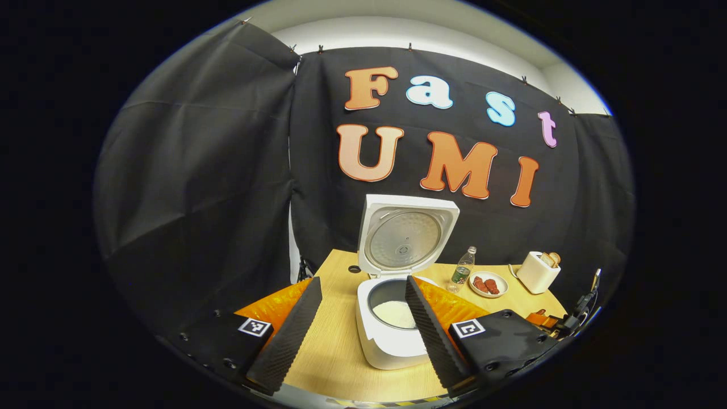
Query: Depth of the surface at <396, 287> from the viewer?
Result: 437 millimeters
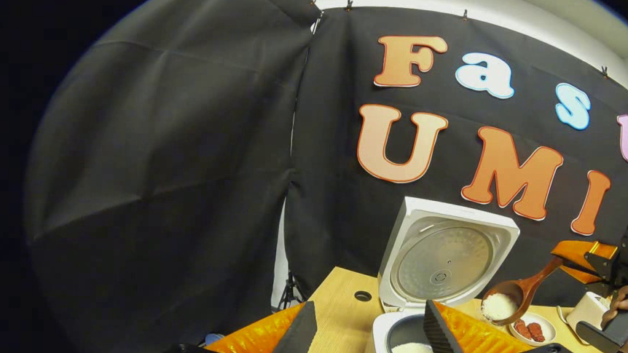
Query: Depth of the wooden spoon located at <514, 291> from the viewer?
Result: 200 millimeters
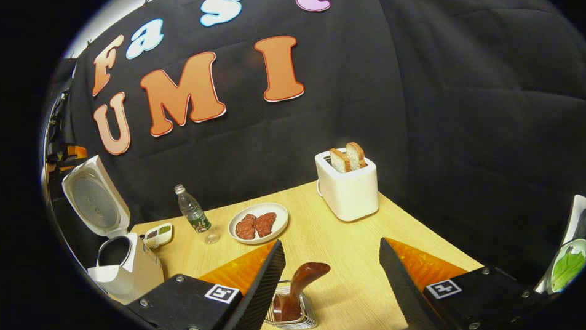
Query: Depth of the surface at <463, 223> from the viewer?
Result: 587 millimeters
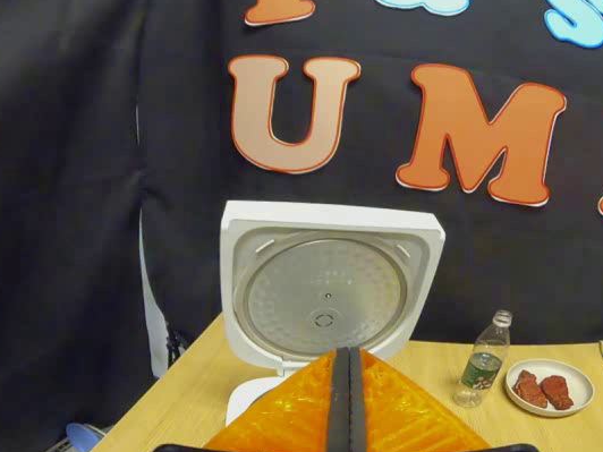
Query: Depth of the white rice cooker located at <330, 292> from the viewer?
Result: 375 millimeters
